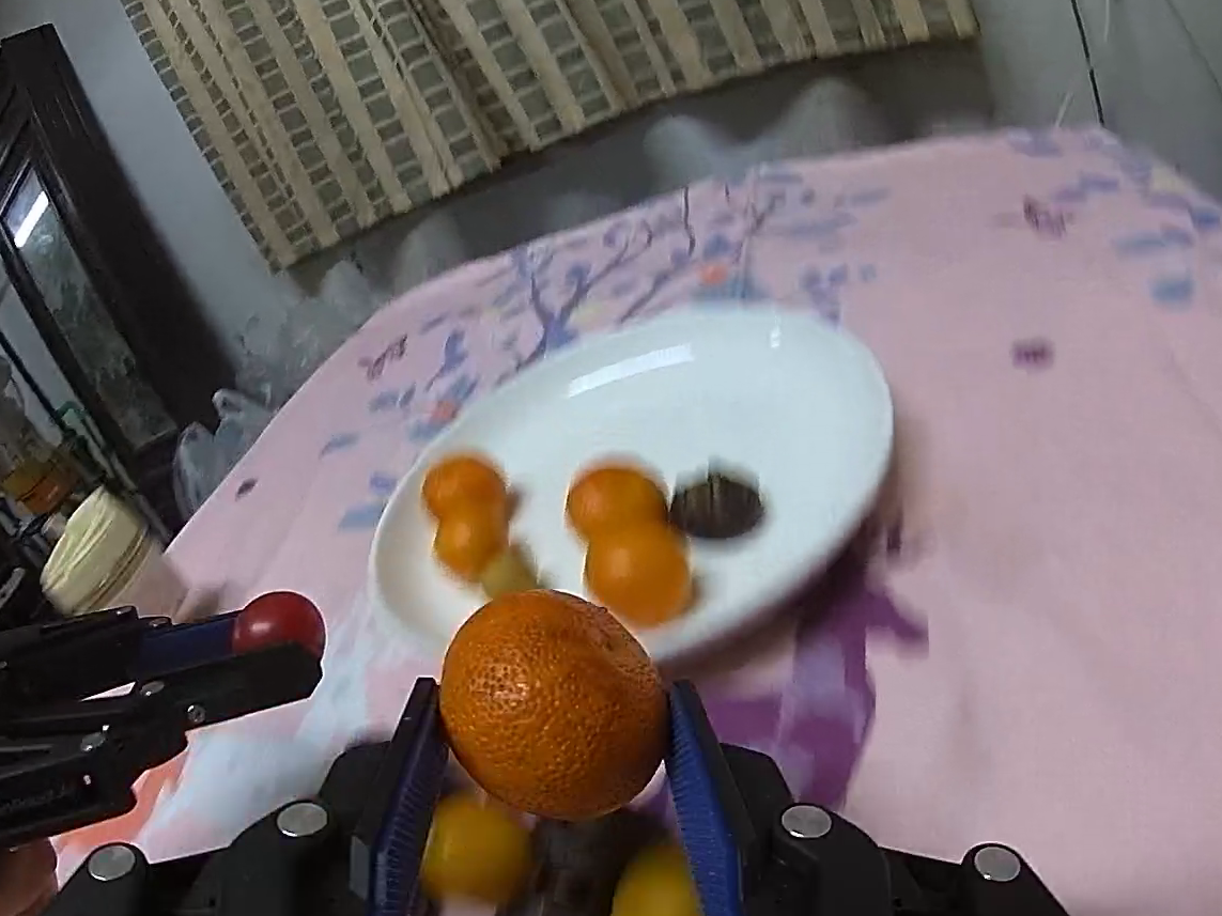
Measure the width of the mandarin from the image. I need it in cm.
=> 4.2 cm
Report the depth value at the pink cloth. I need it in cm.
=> 17.7 cm
